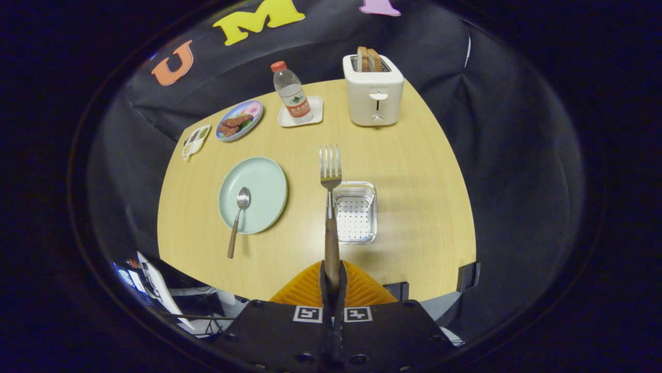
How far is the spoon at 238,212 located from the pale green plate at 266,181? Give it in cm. 11.0
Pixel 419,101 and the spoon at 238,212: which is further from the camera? pixel 419,101
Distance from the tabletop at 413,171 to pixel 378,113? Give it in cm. 17.3
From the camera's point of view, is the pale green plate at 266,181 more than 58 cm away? no
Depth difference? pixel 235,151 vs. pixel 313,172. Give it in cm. 6.7
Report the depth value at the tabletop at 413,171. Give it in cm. 34.0
